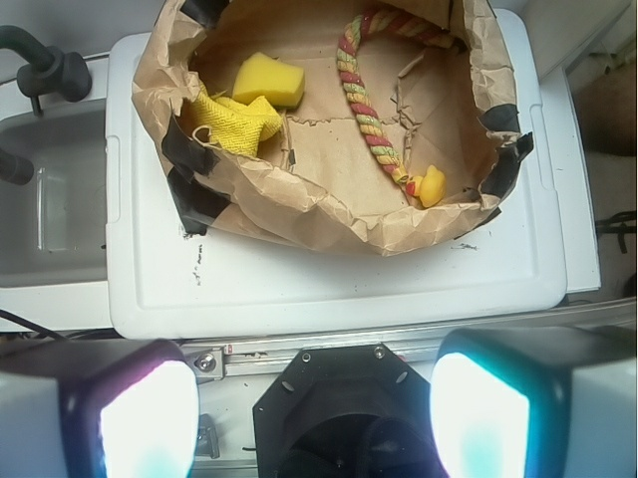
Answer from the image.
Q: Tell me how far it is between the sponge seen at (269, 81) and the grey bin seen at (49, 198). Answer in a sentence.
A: The segment joining the sponge seen at (269, 81) and the grey bin seen at (49, 198) has a length of 0.253 m.
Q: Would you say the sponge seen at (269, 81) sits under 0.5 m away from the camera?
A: yes
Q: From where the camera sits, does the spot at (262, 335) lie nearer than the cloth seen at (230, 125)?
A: no
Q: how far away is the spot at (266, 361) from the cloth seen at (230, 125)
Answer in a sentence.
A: The distance of the cloth seen at (230, 125) from the spot at (266, 361) is about 0.197 m.
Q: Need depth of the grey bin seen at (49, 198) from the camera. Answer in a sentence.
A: The distance between the lens and the grey bin seen at (49, 198) is 0.319 m.
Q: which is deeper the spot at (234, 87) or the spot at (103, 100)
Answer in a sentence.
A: Comparing the spot at (234, 87) with the spot at (103, 100), the object at greater depth is the spot at (103, 100).
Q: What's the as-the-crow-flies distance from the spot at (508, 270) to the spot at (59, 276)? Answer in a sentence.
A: distance from the spot at (508, 270) to the spot at (59, 276) is roughly 0.423 m
